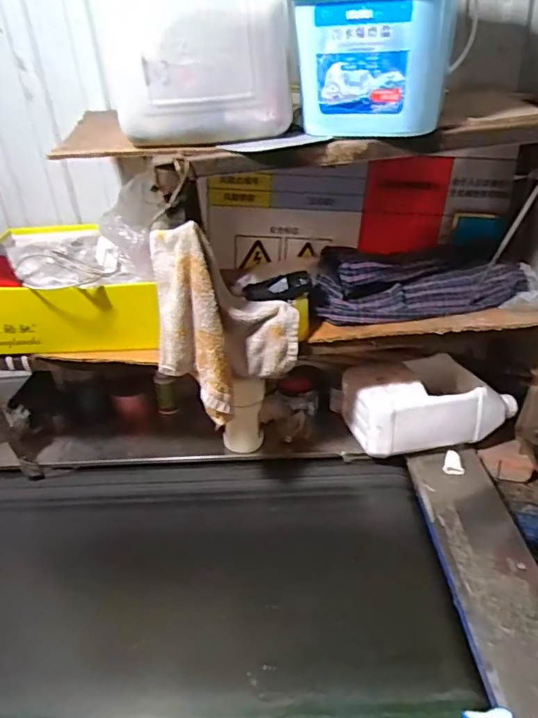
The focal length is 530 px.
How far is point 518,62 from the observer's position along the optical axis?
88.2cm

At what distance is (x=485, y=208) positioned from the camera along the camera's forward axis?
3.279 ft

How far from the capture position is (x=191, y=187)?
887 millimetres

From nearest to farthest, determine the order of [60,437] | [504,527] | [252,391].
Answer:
[504,527] → [252,391] → [60,437]

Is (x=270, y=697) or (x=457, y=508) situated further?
(x=457, y=508)

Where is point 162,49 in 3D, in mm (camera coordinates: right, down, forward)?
(-126, -369, 637)

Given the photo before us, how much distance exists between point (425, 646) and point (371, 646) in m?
0.07

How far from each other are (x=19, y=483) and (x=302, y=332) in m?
0.59

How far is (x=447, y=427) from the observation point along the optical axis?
0.96m

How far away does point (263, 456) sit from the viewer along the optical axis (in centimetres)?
102.8

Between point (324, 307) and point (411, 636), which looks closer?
point (411, 636)

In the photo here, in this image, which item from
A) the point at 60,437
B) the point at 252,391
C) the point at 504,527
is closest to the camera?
the point at 504,527

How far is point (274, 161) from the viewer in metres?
0.72

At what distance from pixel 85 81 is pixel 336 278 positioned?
54.8 centimetres

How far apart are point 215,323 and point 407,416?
40.1cm

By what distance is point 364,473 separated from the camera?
3.221 ft

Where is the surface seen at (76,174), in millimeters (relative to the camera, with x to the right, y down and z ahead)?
(-357, -340, 987)

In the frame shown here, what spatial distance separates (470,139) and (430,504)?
1.822ft

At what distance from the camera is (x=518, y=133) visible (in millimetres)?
694

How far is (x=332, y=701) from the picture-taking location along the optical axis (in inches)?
24.51

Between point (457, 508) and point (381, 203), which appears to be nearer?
point (457, 508)

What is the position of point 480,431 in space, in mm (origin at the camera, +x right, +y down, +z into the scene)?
(388, 132, 977)

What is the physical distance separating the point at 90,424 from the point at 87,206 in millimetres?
430
